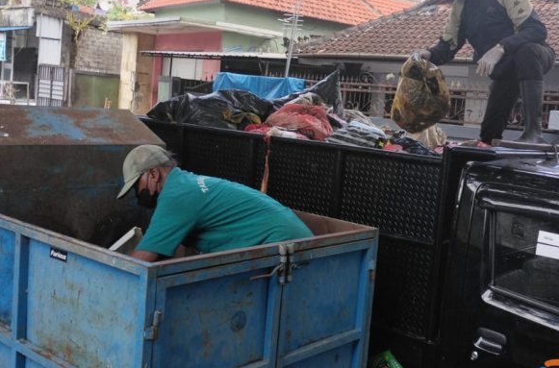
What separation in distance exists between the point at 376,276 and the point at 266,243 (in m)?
0.73

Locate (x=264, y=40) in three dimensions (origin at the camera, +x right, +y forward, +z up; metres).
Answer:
(-0.48, 20.49, 4.56)

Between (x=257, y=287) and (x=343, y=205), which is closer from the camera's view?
(x=257, y=287)

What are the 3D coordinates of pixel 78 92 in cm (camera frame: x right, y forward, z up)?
(-703, 2315, 322)

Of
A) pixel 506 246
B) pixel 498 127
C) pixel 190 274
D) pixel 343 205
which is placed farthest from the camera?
pixel 498 127

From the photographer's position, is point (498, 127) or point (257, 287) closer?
point (257, 287)

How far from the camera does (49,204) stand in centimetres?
418

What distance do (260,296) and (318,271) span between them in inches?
14.5

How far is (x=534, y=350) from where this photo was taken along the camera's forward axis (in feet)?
8.50

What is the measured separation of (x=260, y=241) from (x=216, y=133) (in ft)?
5.22

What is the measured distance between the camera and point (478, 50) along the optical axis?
5.14 metres

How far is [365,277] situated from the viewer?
124 inches

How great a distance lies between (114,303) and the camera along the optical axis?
239 cm

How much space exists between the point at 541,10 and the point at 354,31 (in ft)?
14.9

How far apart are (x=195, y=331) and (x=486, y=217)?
1369mm

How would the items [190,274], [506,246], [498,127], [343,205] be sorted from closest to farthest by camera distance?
[190,274]
[506,246]
[343,205]
[498,127]

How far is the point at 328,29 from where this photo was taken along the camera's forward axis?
2248 centimetres

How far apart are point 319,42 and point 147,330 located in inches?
587

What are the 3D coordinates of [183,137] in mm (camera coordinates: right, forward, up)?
(-699, 4765, 338)

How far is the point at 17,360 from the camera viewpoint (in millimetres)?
2841

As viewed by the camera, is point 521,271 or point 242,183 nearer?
point 521,271

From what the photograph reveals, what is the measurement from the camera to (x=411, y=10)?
1654 cm

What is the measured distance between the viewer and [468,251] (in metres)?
2.90
